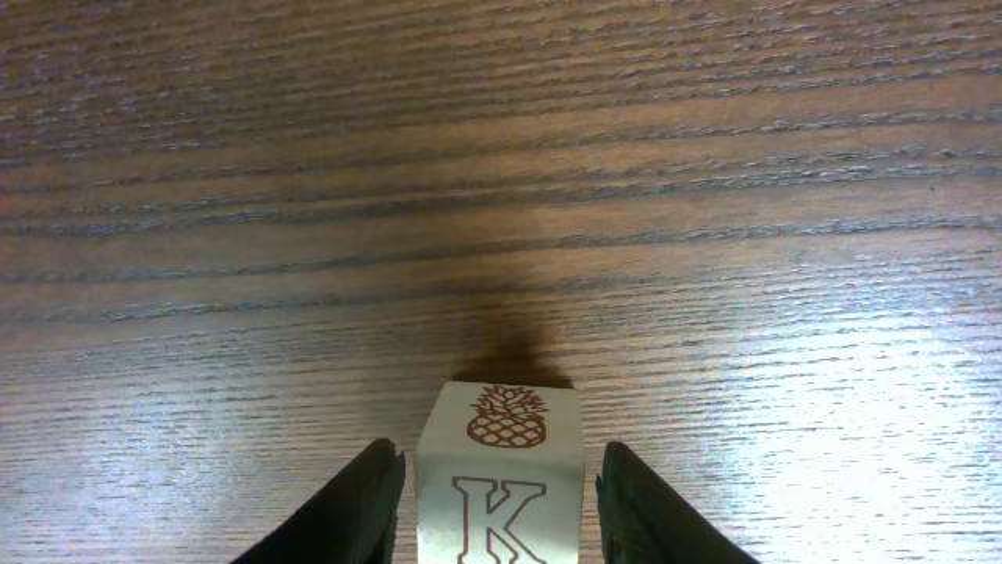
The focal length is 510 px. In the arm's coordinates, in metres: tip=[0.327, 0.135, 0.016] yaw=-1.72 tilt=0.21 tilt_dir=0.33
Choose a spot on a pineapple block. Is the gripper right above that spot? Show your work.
Pineapple block: at (498, 445)
Going straight down, the gripper lands at: (495, 466)
Offset right in the image ≈ 0.001 m
Offset up in the image ≈ 0.005 m
Image right, in the arm's axes = (cos(yaw), sin(yaw)) = (cos(-1.72), sin(-1.72)) = (-0.149, -0.989)
Image up, in the arm's axes = (-sin(yaw), cos(yaw)) = (0.989, -0.149)
Move = offset right · image right + offset up · image up = 0.001 · (-0.149, -0.989) + 0.005 · (0.989, -0.149) = (0.005, -0.002) m
New position = tip + move = (0.327, 0.135) + (0.005, -0.002) = (0.332, 0.133) m
Distance to move = √(0.005² + (-0.002)²) = 0.005 m
Lined up (within 0.02 m)? 0.005 < 0.02, so yes
